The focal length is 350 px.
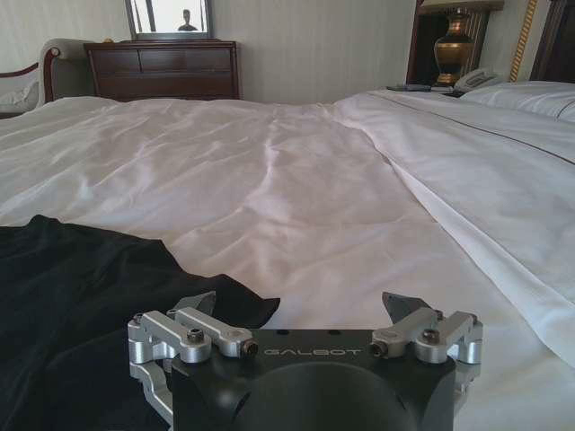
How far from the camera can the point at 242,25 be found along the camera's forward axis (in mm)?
3038

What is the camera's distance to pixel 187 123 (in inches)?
39.67

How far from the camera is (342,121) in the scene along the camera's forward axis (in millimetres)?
1067

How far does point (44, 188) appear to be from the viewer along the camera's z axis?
0.547 m

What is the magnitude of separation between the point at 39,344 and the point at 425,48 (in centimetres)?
350.1

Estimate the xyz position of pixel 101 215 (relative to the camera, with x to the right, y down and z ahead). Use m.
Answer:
(-0.247, -0.004, 0.475)

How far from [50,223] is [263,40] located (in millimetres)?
3101

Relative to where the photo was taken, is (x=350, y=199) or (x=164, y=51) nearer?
(x=350, y=199)

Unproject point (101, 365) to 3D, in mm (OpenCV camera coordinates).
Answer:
(-124, 101, 238)

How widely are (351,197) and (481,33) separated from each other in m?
2.194

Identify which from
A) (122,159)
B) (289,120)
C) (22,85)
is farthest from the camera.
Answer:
(22,85)

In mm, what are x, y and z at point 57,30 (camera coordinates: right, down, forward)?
(-1933, -1613, 2974)

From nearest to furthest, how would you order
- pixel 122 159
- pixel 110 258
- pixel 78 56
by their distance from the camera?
1. pixel 110 258
2. pixel 122 159
3. pixel 78 56

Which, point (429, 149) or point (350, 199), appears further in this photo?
point (429, 149)

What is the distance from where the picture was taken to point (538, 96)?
116.4 centimetres

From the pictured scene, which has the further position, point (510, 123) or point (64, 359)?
point (510, 123)

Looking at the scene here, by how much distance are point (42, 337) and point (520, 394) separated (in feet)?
1.104

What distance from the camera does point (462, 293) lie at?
30.6cm

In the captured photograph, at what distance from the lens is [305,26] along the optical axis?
10.056 feet

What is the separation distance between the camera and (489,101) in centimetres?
135.6

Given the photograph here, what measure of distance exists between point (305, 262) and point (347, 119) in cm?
77.6

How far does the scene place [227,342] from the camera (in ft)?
0.400

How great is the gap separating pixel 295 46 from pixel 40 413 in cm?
336.8
